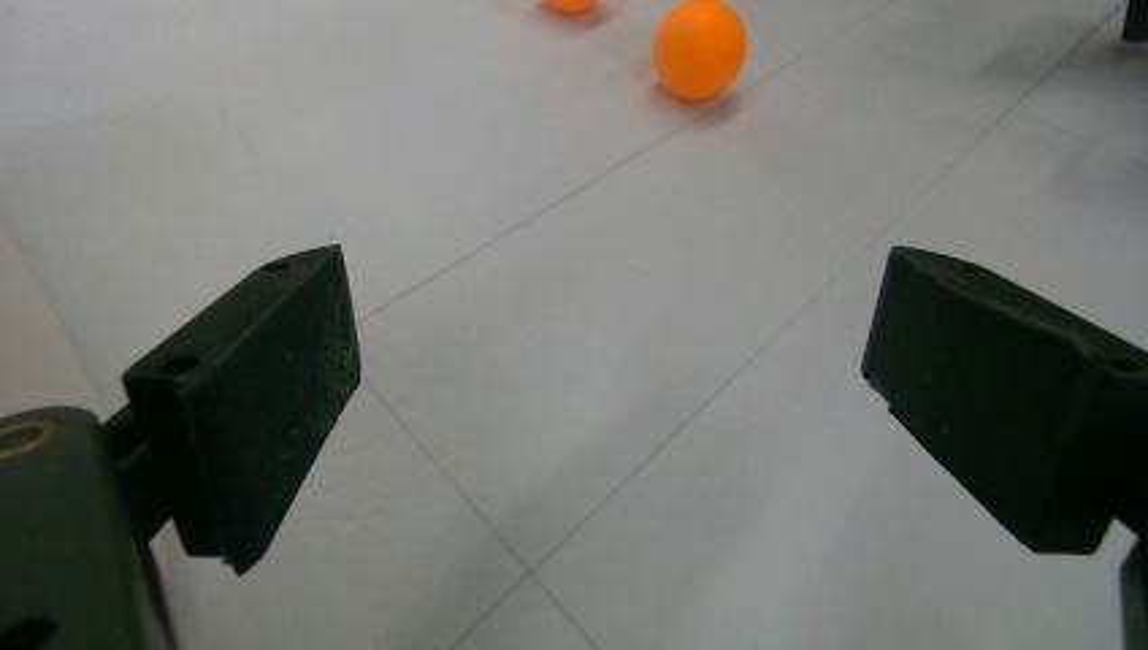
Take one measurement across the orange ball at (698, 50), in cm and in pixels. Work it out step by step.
Real size ≈ 3.8 cm
Opposite edges: (653, 50), (745, 50)
Size in the image = 745 - 653 = 92 px
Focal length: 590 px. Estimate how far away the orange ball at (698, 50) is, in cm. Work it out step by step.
Depth = focal length * real size / size in the image = 590 * 3.8 / 92 = 24.4 cm
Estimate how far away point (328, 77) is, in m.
0.265
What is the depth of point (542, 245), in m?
0.207
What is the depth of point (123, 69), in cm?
26.1
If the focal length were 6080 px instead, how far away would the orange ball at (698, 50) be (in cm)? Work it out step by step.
Depth = focal length * real size / size in the image = 6080 * 3.8 / 92 = 251.1 cm
